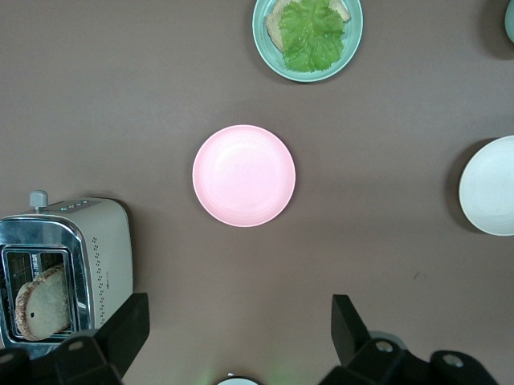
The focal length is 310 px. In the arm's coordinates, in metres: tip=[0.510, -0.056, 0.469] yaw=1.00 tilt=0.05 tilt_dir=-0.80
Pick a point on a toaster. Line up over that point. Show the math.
Toaster: pixel (83, 233)
Where the gripper would land: (257, 196)
Error right in the picture ≈ -0.267 m
Error up in the picture ≈ -0.031 m
Picture right, in the arm's axes = (cos(yaw), sin(yaw)) = (cos(1.00), sin(1.00)) = (0.540, 0.841)
Picture up, in the arm's axes = (-sin(yaw), cos(yaw)) = (-0.841, 0.540)
Move = error right * picture right + error up * picture up = -0.267 * (0.540, 0.841) + (-0.031) * (-0.841, 0.540) = (-0.118, -0.241) m
New position = tip + move = (0.510, -0.056) + (-0.118, -0.241) = (0.392, -0.297) m
Distance to move = sqrt((-0.118)^2 + (-0.241)^2) = 0.268 m
Lined up already (within 0.02 m)? 0.268 >= 0.02, so no
